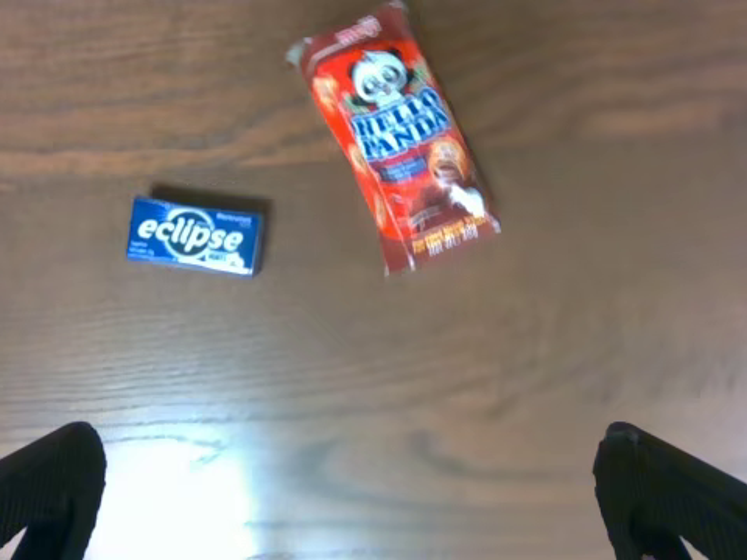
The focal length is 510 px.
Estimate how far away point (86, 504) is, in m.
0.09
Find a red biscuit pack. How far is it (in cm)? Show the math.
Pixel: (360, 63)
Edge pixels: (349, 158), (450, 113)
Apparent span = sqrt((450 - 349)^2 + (158 - 113)^2) = 111 px
Physical span ≈ 6.2 cm
Depth = focal length * physical span / apparent span = 510 * 6.2 / 111 = 28.5 cm
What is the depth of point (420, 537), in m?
0.33
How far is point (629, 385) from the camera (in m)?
0.33
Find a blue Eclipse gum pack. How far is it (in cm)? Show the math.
Pixel: (184, 235)
Edge pixels: (129, 228), (258, 245)
Apparent span = sqrt((258 - 129)^2 + (245 - 228)^2) = 130 px
Physical span ≈ 7.7 cm
Depth = focal length * physical span / apparent span = 510 * 7.7 / 130 = 30.2 cm
